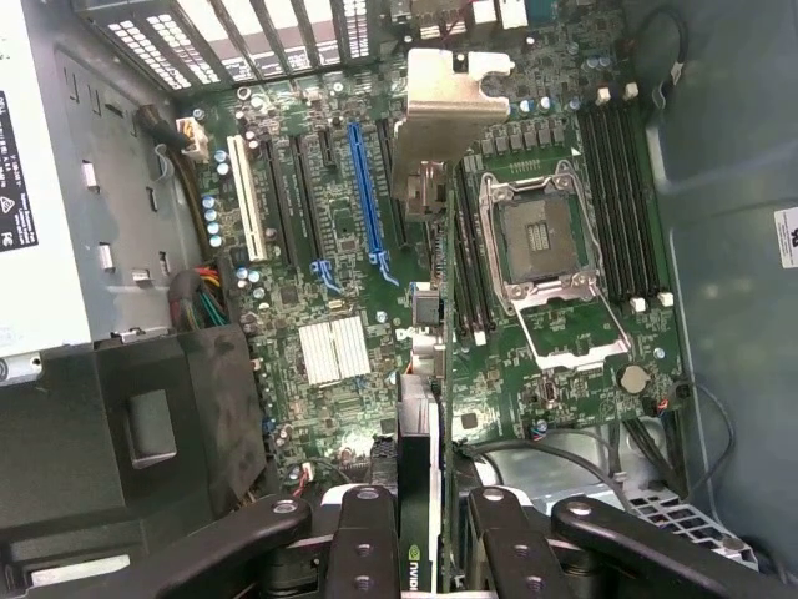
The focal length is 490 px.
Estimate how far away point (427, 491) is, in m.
0.131
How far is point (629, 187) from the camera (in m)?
0.352
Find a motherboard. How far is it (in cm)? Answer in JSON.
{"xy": [328, 261], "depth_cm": 34.9}
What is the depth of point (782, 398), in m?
0.271
